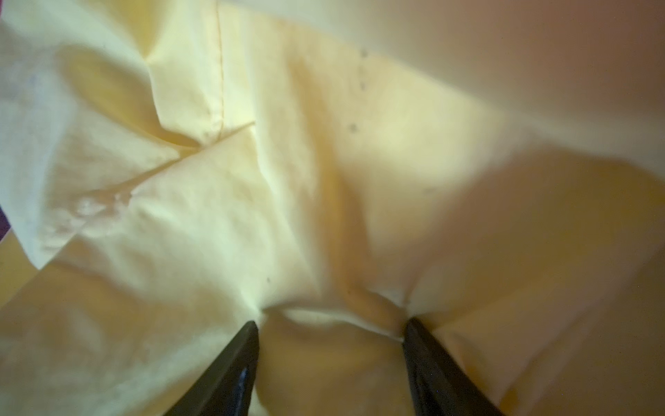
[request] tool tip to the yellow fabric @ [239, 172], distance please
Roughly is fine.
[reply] 7 cm
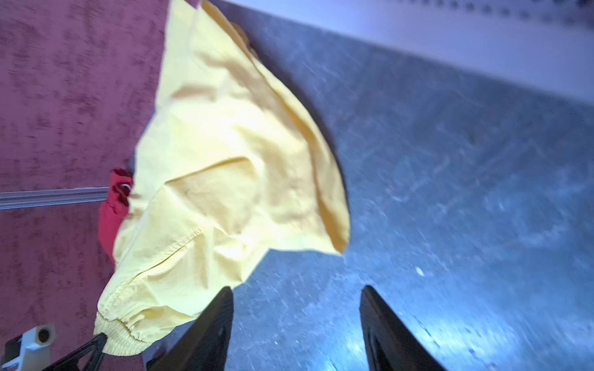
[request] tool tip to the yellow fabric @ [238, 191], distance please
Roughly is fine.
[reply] 18 cm
